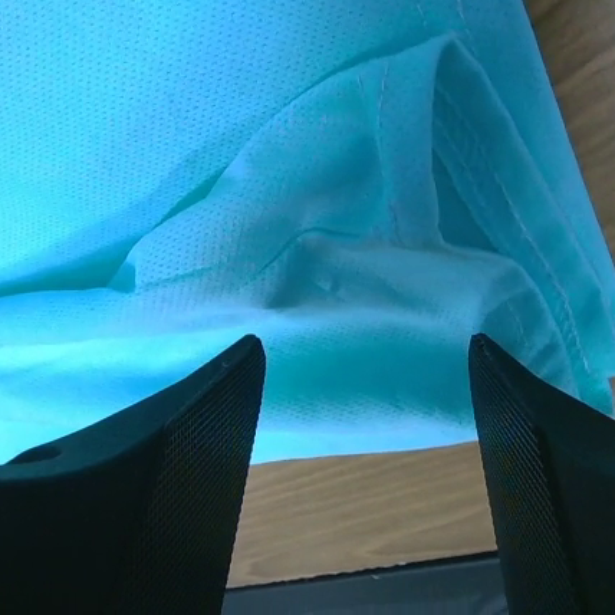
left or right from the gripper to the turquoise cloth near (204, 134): left
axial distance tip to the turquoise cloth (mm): 25
